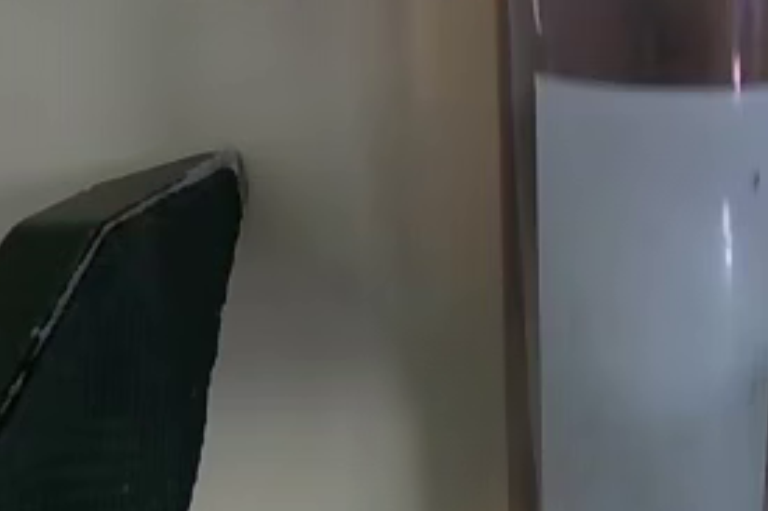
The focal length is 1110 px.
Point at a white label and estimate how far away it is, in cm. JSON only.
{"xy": [657, 177], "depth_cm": 7.9}
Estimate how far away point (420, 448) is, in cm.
11.4
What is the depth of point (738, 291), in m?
0.079
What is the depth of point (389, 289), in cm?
11.0
